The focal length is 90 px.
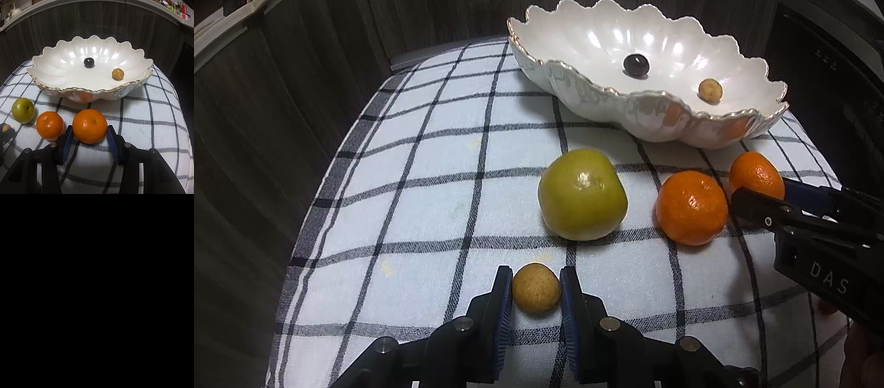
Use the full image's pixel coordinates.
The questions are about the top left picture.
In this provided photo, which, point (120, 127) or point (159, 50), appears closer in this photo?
point (120, 127)

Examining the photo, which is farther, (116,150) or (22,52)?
(22,52)

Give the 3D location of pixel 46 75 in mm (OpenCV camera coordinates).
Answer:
(-118, -53, 192)

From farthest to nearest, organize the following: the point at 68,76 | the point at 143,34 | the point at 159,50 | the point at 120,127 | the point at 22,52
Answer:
the point at 22,52 → the point at 159,50 → the point at 143,34 → the point at 68,76 → the point at 120,127

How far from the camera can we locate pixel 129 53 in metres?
0.239

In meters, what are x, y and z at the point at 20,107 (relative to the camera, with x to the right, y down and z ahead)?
(-0.125, 0.016, 0.112)

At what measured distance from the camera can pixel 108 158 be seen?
0.351 feet

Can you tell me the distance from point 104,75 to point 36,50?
643 millimetres

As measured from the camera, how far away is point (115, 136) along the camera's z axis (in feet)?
0.283

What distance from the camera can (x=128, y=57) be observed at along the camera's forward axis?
242mm

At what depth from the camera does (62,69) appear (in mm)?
236

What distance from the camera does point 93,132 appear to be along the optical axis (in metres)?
0.100

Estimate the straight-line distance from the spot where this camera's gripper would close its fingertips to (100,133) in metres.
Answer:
0.027

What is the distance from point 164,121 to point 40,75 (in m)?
0.276

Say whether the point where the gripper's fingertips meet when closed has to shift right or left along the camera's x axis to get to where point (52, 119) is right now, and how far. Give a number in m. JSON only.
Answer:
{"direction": "left", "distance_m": 0.053}

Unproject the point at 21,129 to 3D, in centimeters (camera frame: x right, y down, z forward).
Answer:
(-14.3, 6.0, 12.4)

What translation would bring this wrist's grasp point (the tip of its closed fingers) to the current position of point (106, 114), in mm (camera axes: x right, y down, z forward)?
(25, -14, 31)

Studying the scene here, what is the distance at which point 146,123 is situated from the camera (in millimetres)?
143

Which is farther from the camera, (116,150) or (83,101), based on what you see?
(83,101)

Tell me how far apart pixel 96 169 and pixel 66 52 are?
31.6 centimetres

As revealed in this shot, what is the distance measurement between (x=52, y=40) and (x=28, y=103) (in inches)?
21.74

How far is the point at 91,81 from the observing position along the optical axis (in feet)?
0.679

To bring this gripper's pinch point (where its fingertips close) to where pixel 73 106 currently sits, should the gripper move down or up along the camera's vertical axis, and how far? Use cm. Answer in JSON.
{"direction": "up", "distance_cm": 2.8}

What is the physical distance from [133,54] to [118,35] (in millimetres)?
310

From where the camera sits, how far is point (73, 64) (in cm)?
25.6

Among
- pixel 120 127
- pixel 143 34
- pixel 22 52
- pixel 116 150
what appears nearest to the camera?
pixel 116 150

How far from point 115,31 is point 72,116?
0.507 meters
